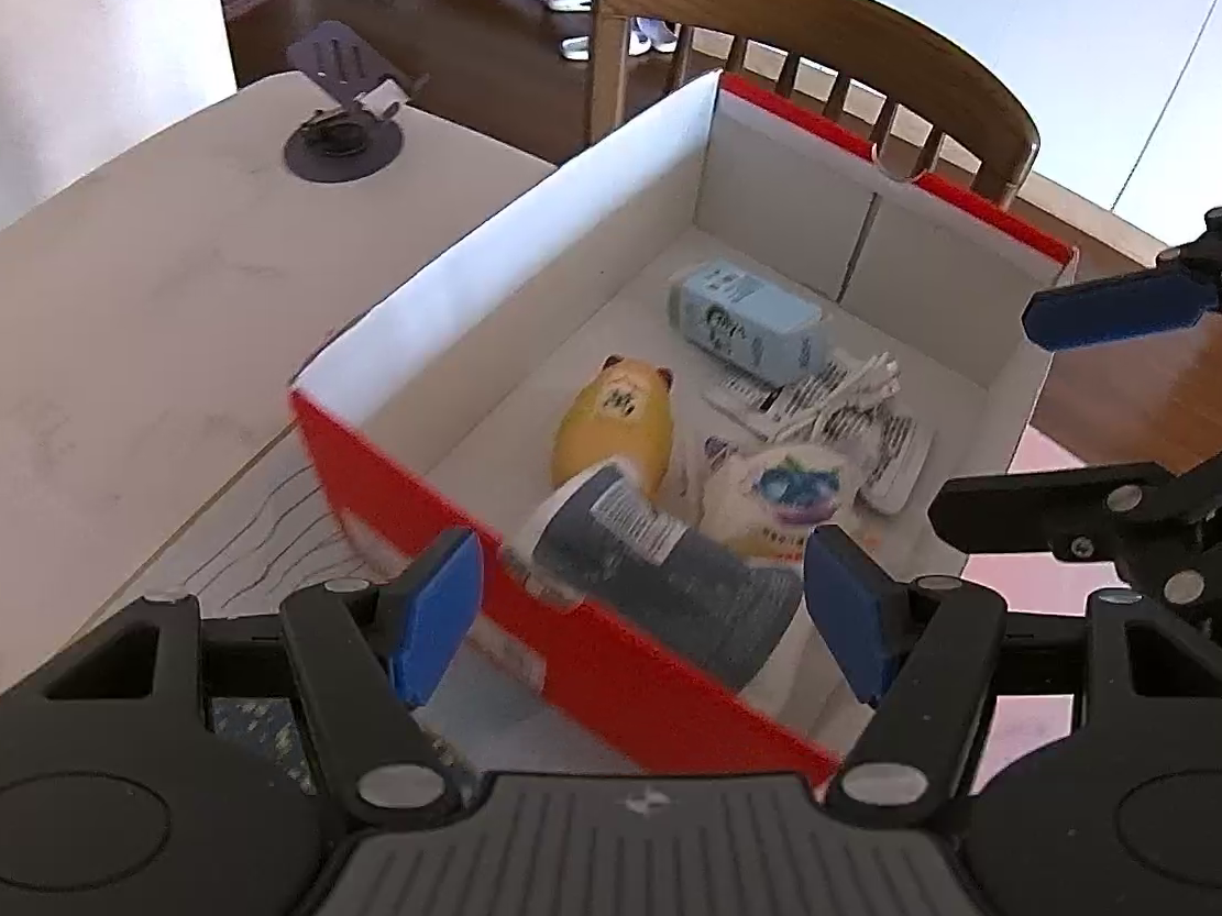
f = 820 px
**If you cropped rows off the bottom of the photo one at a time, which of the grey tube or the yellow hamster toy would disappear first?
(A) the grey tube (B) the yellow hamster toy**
A

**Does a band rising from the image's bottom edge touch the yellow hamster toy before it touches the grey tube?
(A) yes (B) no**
B

